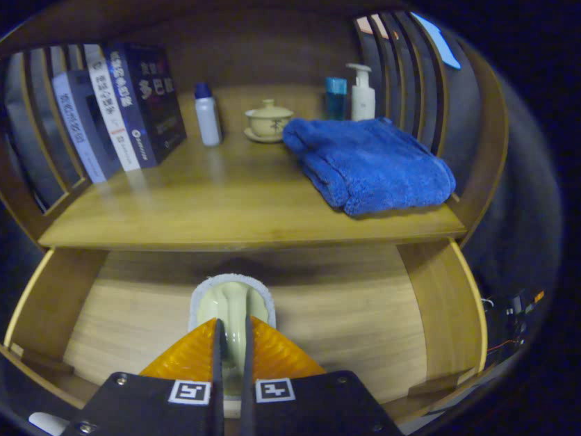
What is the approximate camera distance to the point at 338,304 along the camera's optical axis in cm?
27.0

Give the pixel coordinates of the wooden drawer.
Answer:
(431, 310)

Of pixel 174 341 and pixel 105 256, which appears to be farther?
pixel 105 256

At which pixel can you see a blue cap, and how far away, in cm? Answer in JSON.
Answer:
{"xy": [202, 90], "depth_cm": 29.6}

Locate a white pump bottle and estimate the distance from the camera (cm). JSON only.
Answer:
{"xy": [361, 93], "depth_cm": 33.6}

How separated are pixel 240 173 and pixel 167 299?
0.719ft

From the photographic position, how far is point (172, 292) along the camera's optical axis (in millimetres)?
267

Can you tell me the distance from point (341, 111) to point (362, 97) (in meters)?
0.06

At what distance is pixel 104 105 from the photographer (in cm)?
21.4

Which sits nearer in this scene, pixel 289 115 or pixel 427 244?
pixel 427 244

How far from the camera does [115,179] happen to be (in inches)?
11.28

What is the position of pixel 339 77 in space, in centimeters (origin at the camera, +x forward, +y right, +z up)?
(38.5, 12.7, 33.7)

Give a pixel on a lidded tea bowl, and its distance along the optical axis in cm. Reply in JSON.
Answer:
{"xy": [269, 120], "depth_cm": 32.9}

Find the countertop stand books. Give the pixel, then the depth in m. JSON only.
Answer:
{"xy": [113, 115], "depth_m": 0.230}

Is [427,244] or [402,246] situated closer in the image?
[427,244]

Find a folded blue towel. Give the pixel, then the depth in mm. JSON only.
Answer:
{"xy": [372, 164], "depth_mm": 205}

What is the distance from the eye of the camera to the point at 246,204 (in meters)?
0.23

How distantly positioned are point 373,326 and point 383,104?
0.41 metres

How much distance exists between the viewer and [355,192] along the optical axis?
0.19 meters

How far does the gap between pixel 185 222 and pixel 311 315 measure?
0.633 feet

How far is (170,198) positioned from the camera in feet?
0.78

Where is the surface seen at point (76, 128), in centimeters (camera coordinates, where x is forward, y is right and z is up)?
(20.0, -30.1, 17.2)

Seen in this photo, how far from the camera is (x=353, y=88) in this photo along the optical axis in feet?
1.12
